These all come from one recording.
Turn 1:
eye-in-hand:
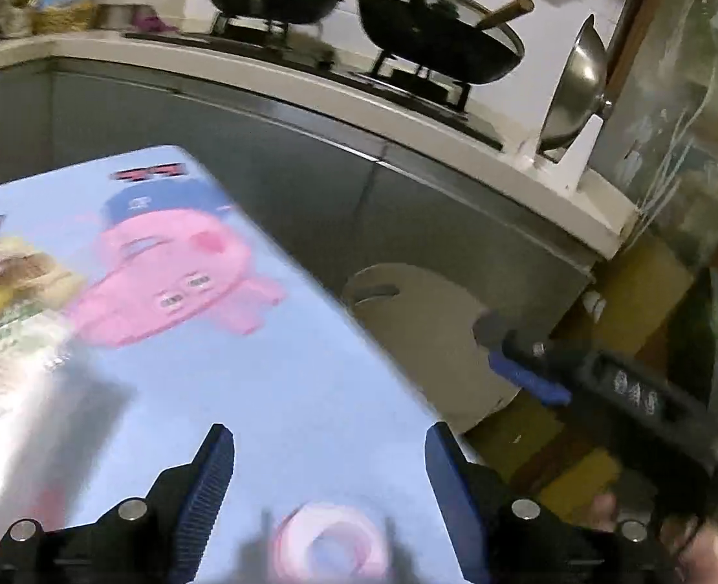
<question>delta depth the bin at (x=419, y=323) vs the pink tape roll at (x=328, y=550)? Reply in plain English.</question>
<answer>My estimate is 32.6 centimetres.</answer>
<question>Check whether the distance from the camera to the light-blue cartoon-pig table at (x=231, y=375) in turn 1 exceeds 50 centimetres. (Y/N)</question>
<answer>N</answer>
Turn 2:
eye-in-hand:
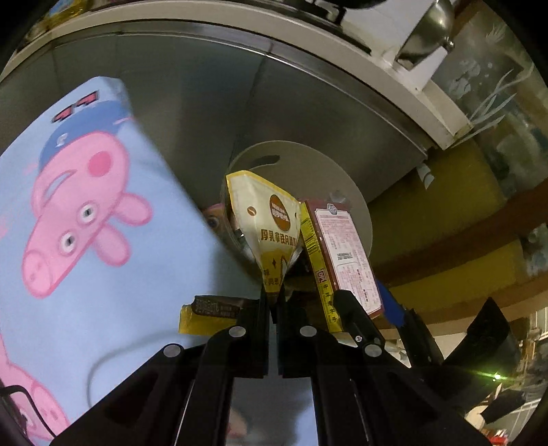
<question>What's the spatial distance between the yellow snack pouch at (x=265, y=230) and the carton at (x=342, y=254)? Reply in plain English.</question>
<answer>Around 9.3 centimetres, point to point.</answer>
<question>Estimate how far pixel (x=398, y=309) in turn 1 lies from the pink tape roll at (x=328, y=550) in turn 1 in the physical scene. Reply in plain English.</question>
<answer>I get 34.5 centimetres.</answer>
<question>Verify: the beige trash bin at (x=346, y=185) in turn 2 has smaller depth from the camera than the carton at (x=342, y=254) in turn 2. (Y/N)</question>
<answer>N</answer>
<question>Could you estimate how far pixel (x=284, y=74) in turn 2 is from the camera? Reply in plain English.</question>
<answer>28.5 centimetres.</answer>
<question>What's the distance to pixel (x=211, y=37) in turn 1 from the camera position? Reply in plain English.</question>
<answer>Looks like 64.1 centimetres.</answer>
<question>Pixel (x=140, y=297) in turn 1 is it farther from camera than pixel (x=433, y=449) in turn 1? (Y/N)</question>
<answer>Y</answer>
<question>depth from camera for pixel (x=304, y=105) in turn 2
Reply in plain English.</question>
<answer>Its depth is about 33.0 centimetres.</answer>
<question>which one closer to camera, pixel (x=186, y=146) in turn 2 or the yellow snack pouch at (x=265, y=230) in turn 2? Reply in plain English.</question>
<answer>That would be the yellow snack pouch at (x=265, y=230) in turn 2.</answer>
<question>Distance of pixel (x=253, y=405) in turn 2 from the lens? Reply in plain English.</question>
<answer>That's 13.4 centimetres.</answer>
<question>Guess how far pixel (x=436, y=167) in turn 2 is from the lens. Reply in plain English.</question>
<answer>That's 32.0 centimetres.</answer>
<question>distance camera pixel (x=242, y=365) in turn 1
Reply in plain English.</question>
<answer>About 25.0 centimetres from the camera.</answer>
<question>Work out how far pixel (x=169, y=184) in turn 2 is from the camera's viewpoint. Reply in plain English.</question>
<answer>Somewhere near 16.7 centimetres.</answer>
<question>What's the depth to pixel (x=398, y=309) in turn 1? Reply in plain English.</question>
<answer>Its depth is about 49.9 centimetres.</answer>
